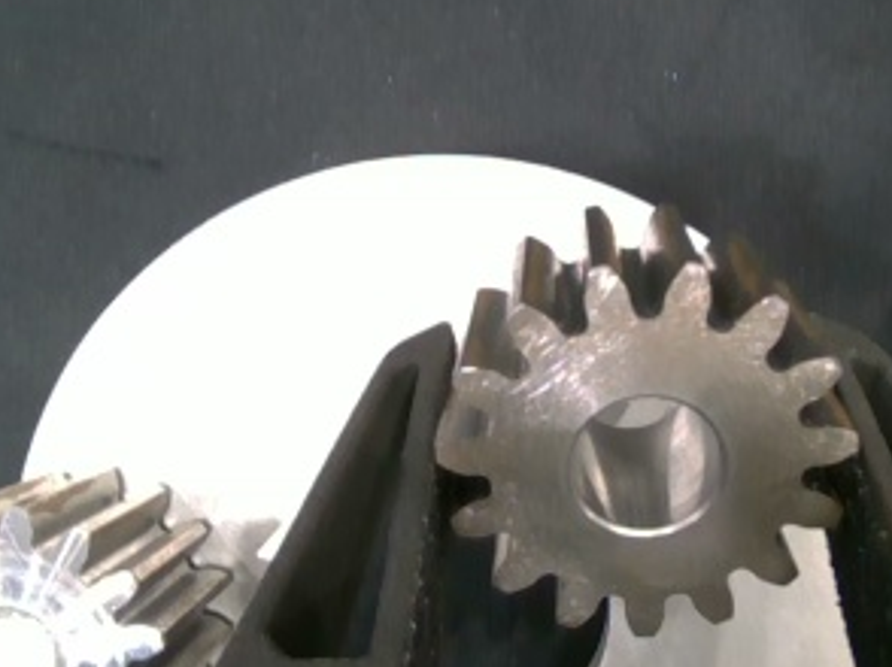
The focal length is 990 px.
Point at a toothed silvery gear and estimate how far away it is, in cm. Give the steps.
Position in the image: (562, 429)
Edge pixels: (480, 300), (794, 572)
Size in the image = √((794 − 480)² + (572 − 300)²) = 415 px
Real size ≈ 4.2 cm
Distance = focal length × real size / size in the image = 990 × 4.2 / 415 = 10.0 cm
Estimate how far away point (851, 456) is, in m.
0.099
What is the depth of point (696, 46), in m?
0.147
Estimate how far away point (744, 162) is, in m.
0.148
